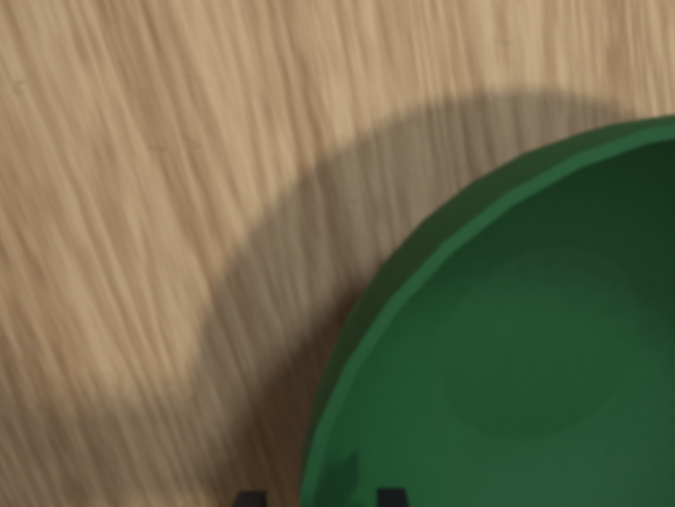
Query: Which is the more faraway one, the bowl at x=641, y=399 or point x=101, y=189?
[A] the bowl at x=641, y=399
[B] point x=101, y=189
Result: A
Query: Hey, which is nearer the camera, point x=353, y=206 or point x=554, y=378?
[A] point x=554, y=378
[B] point x=353, y=206
Result: B
Query: How do point x=195, y=89 and point x=598, y=374 compare, which is closer to the camera?
[A] point x=195, y=89
[B] point x=598, y=374
Result: A
